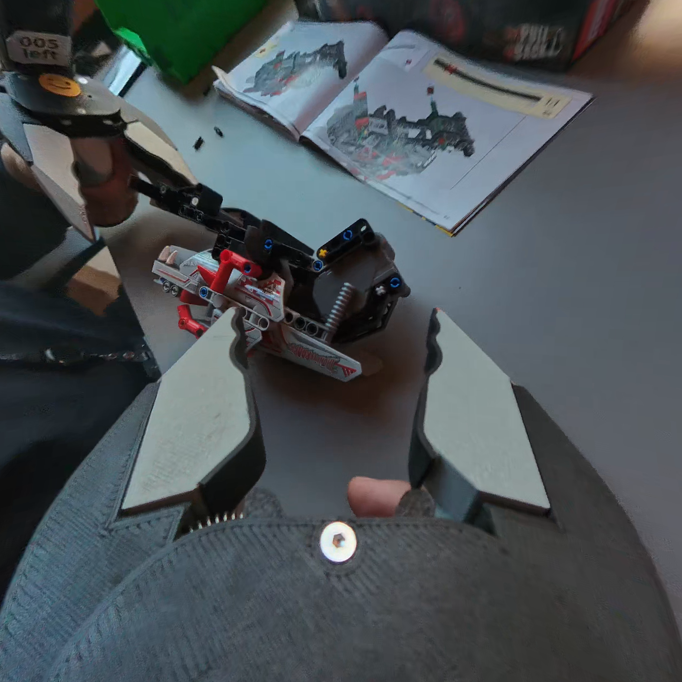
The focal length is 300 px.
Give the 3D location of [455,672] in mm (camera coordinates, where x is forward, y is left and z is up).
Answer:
(38, -14, -42)

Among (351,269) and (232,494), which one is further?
(351,269)

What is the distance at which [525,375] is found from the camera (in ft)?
0.516

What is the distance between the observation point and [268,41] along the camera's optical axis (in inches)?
14.70

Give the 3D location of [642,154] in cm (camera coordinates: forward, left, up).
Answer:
(17.2, -17.3, 10.7)

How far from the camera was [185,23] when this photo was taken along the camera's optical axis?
0.375 m

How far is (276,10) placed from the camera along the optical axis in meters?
0.398

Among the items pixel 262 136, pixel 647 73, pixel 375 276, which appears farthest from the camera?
pixel 262 136

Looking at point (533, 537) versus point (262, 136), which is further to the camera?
point (262, 136)

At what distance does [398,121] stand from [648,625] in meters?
0.300

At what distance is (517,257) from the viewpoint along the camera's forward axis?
0.178 meters

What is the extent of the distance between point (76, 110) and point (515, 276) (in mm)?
355

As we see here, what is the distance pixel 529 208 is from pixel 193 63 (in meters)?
0.496

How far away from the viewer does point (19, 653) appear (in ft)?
0.136

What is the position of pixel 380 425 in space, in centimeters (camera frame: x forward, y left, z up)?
(17.6, -2.3, -4.9)

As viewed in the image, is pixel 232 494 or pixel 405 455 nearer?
pixel 232 494

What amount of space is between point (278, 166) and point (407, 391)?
0.252 m

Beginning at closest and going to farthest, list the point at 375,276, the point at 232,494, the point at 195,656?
1. the point at 195,656
2. the point at 232,494
3. the point at 375,276

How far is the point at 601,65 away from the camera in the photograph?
19.9 cm

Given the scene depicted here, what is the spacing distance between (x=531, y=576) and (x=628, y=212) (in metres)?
0.204

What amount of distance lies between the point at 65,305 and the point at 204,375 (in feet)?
1.179

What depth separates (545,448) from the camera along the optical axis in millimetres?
71

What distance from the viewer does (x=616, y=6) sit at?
0.193m
